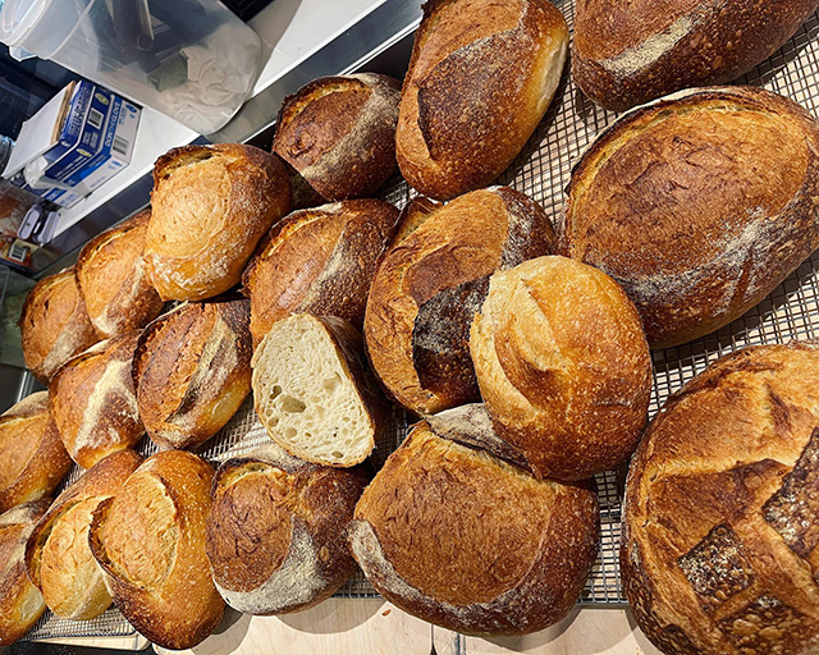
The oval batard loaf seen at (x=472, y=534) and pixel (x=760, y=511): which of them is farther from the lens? The oval batard loaf seen at (x=472, y=534).
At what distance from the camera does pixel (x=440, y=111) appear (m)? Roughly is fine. 0.87 meters.
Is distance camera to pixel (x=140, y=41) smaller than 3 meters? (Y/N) Y.
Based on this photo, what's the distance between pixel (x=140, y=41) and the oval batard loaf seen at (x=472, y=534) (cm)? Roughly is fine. 82 centimeters.
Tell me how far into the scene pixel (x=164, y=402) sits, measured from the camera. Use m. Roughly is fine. 1.07 meters.
